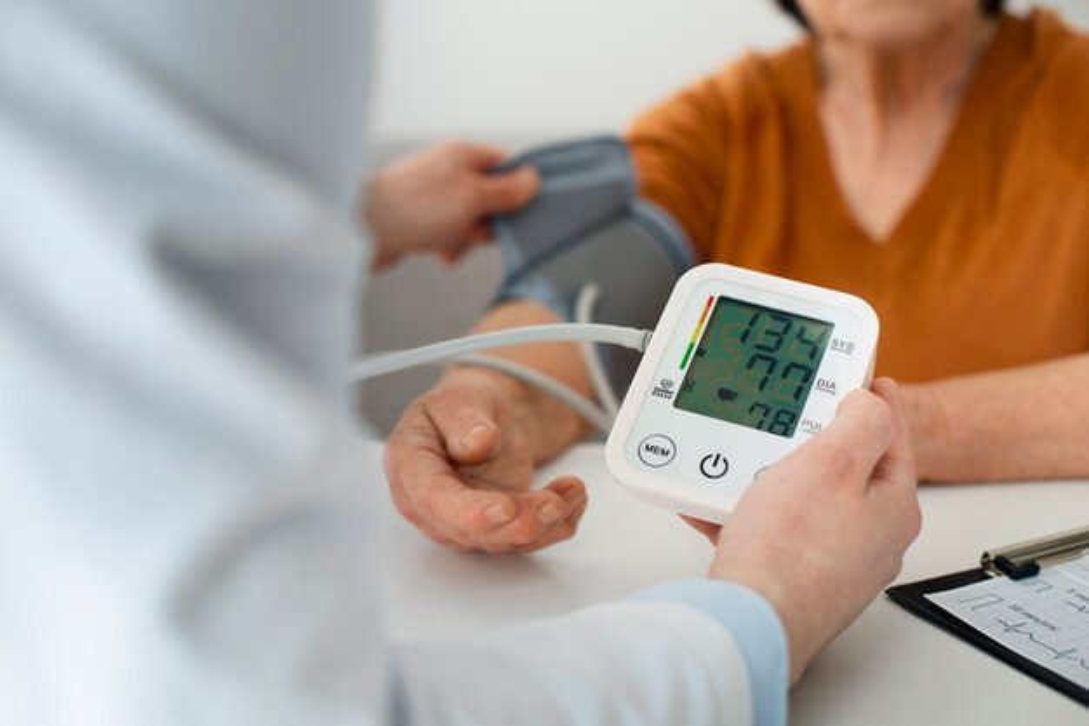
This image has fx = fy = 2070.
Need to know how much deeper the point at (x=868, y=84) is than the blood pressure monitor at pixel (x=734, y=383). Measure in cm. Round it. Just the number.
=> 54
Need to know how much deeper the point at (x=1074, y=420) is than the point at (x=324, y=121). Measure in cm. Round it. Just the number.
=> 49
Need to know how much deeper the blood pressure cuff at pixel (x=592, y=242) is than the point at (x=1084, y=509). Measure in cm. Round it. Just the number.
=> 32
